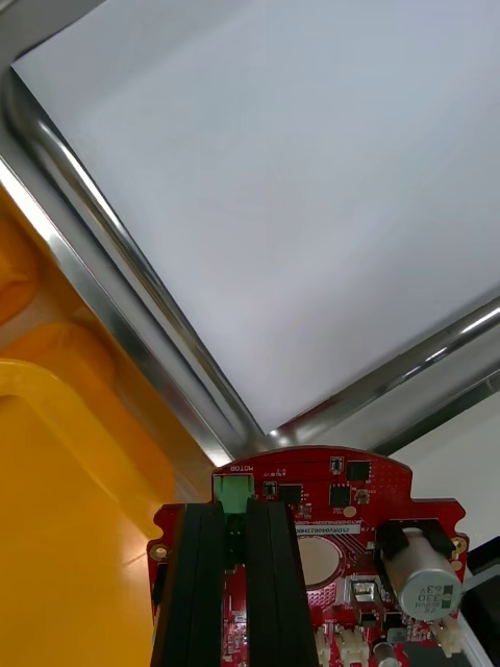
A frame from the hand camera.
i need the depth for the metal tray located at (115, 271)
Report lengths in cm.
18.6cm
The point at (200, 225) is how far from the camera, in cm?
19.6cm
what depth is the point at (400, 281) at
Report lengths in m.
0.215m
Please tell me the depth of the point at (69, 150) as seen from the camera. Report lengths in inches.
7.1in
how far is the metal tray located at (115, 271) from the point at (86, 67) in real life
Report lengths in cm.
8.6cm
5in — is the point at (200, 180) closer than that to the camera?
No
